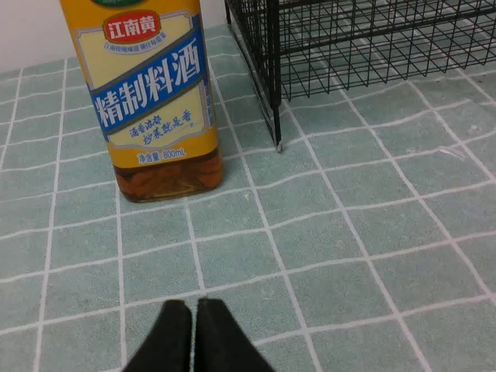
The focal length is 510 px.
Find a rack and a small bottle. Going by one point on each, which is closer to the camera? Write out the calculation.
Rack: at (399, 40), depth ≈ 47.7 cm
Small bottle: at (138, 37), depth ≈ 28.3 cm
Comparison: 28.3 < 47.7
Closer: small bottle
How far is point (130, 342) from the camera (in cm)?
27.3
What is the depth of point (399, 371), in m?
0.24
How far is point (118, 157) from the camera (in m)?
0.33
